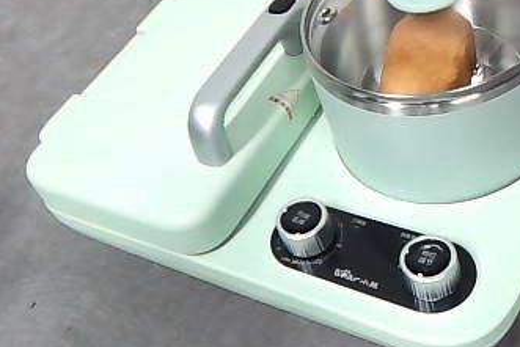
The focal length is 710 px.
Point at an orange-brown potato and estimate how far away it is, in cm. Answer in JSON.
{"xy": [429, 51], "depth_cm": 40.6}
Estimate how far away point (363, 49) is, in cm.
44.6
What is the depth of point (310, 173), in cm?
47.8
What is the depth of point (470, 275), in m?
0.404
